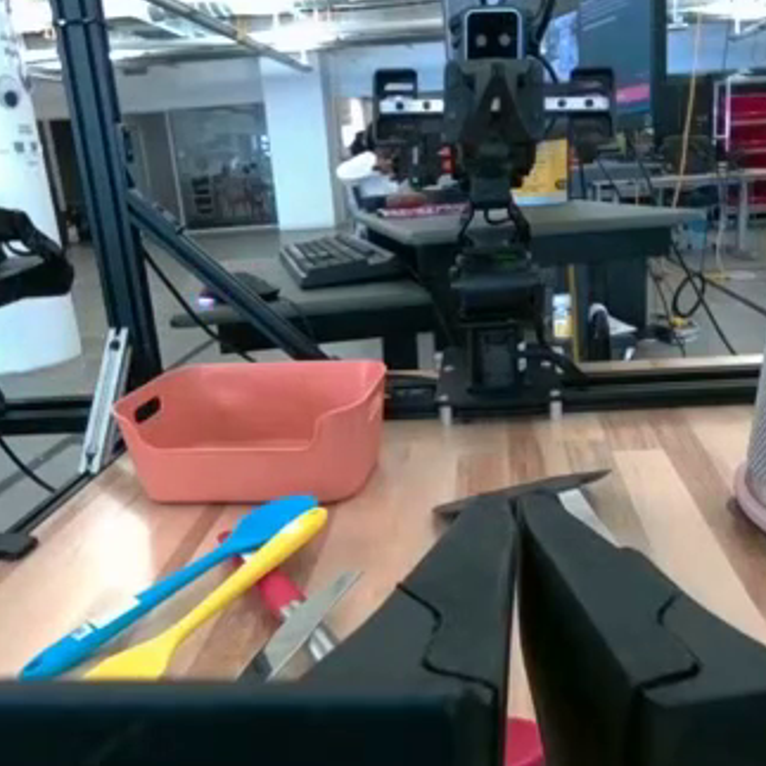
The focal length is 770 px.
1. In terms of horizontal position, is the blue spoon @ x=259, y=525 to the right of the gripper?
No
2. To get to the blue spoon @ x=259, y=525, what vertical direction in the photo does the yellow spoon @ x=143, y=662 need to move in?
Up
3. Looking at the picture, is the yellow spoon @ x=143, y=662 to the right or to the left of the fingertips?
Left
